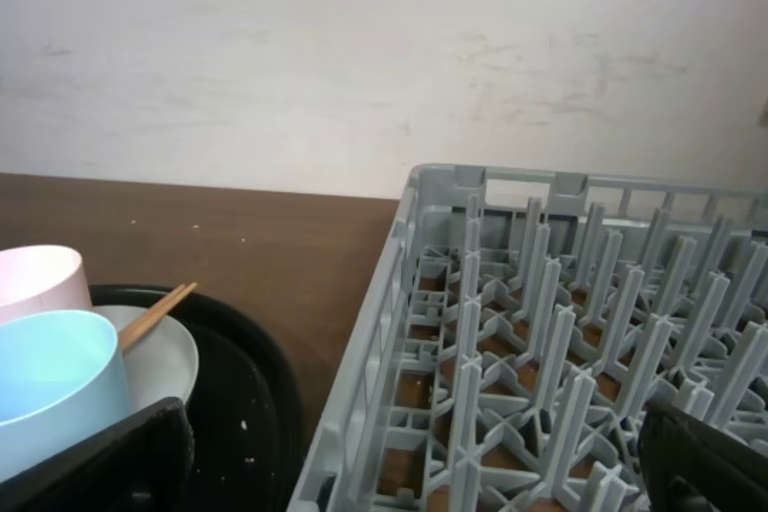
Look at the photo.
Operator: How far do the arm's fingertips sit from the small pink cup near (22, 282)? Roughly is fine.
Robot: Close to 0.33 m.
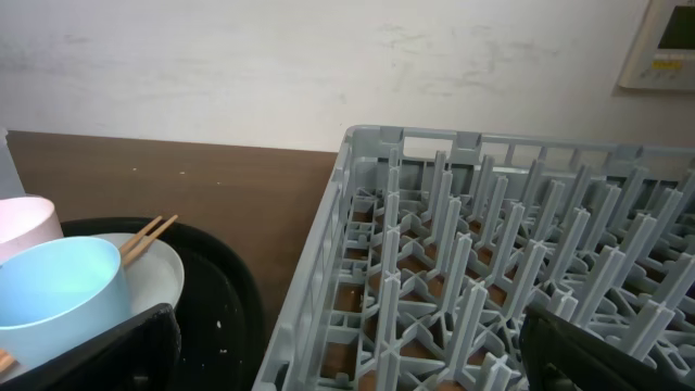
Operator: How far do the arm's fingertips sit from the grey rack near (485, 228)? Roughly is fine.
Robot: Close to 0.32 m.
